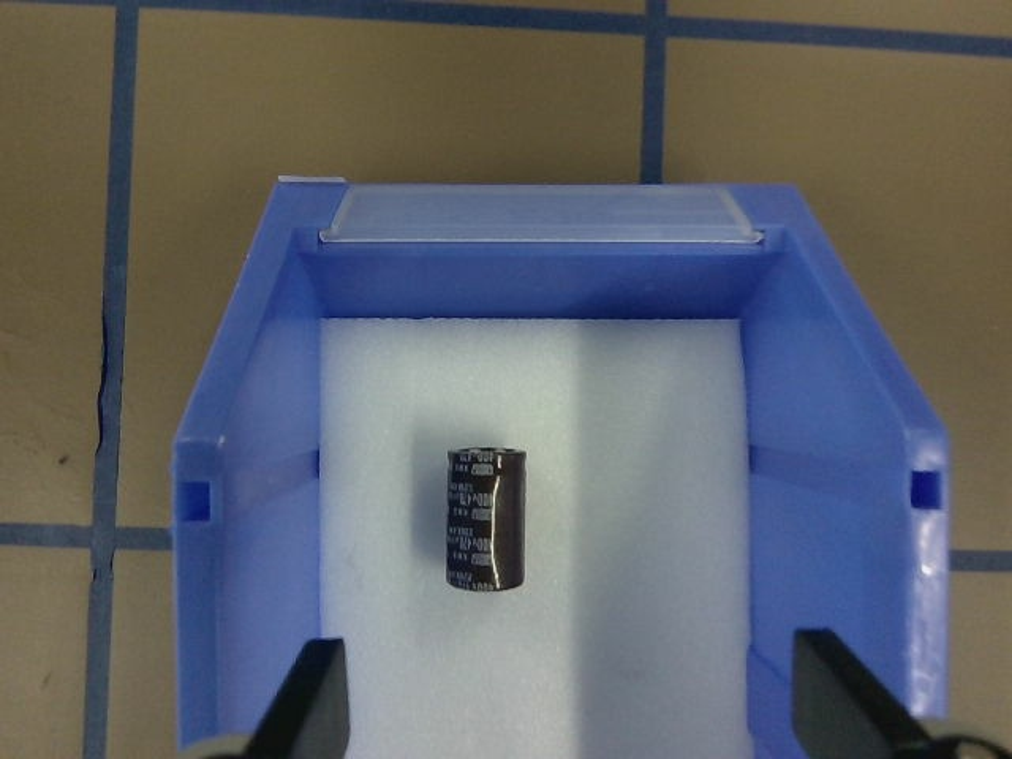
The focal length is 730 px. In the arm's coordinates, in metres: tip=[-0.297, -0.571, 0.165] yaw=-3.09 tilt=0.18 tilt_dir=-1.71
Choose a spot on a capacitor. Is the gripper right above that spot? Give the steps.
Capacitor: at (486, 486)
Spot straight below the gripper: (531, 556)
Gap right in the picture ~ -0.018 m
Gap up in the picture ~ 0.029 m
Picture right, in the arm's axes = (cos(yaw), sin(yaw)) = (cos(-3.09), sin(-3.09)) = (-0.999, -0.052)
Picture up, in the arm's axes = (-sin(yaw), cos(yaw)) = (0.052, -0.999)
Move = gap right * picture right + gap up * picture up = -0.018 * (-0.999, -0.052) + 0.029 * (0.052, -0.999) = (0.019, -0.028) m
New position = tip + move = (-0.297, -0.571) + (0.019, -0.028) = (-0.278, -0.599) m
Distance to move = sqrt(0.019**2 + (-0.028)**2) = 0.034 m
Lined up (within 0.02 m)? 0.034 >= 0.02, so no
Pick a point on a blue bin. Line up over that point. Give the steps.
Blue bin: at (848, 449)
Spot straight below the gripper: (531, 556)
Gap right in the picture ~ 0.097 m
Gap up in the picture ~ 0.042 m
Picture right, in the arm's axes = (cos(yaw), sin(yaw)) = (cos(-3.09), sin(-3.09)) = (-0.999, -0.052)
Picture up, in the arm's axes = (-sin(yaw), cos(yaw)) = (0.052, -0.999)
Move = gap right * picture right + gap up * picture up = 0.097 * (-0.999, -0.052) + 0.042 * (0.052, -0.999) = (-0.095, -0.047) m
New position = tip + move = (-0.297, -0.571) + (-0.095, -0.047) = (-0.392, -0.618) m
Distance to move = sqrt((-0.095)**2 + (-0.047)**2) = 0.106 m
Already lined up (within 0.02 m)? 0.106 >= 0.02, so no
